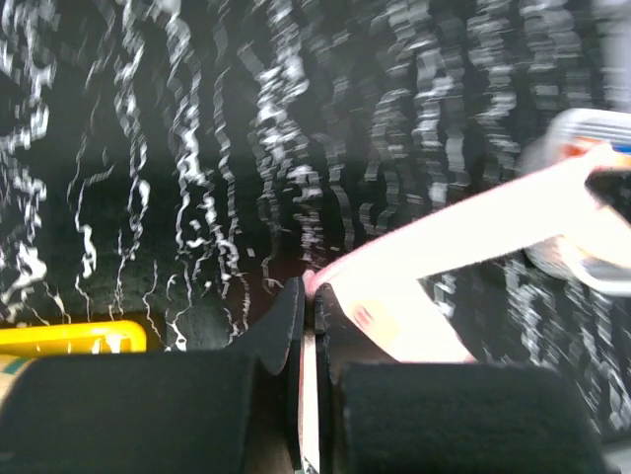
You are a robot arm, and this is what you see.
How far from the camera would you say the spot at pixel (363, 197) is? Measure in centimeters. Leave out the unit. 49
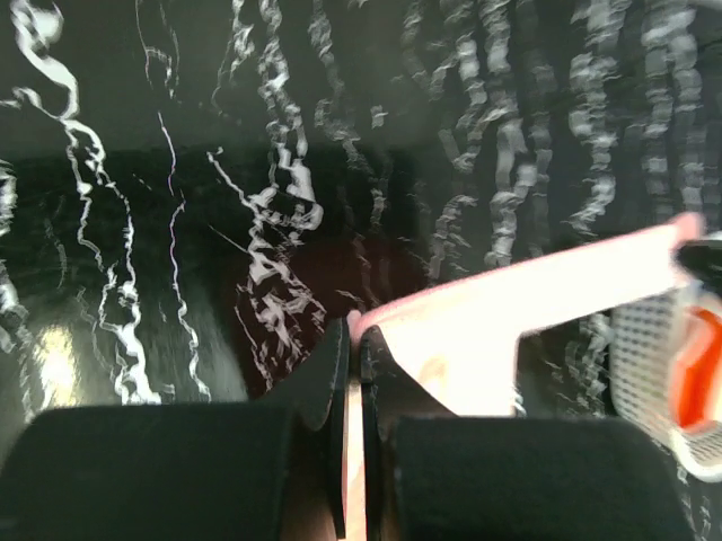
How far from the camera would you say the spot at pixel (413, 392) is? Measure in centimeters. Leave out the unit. 9
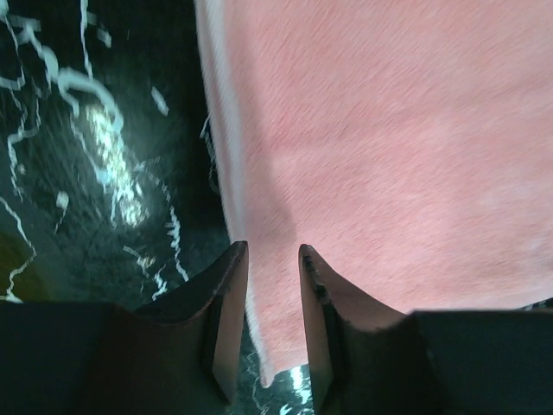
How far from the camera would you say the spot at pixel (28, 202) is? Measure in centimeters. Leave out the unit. 14
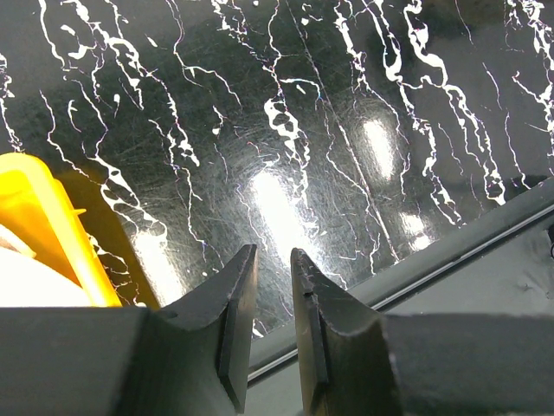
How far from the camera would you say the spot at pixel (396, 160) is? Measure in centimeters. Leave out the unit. 34
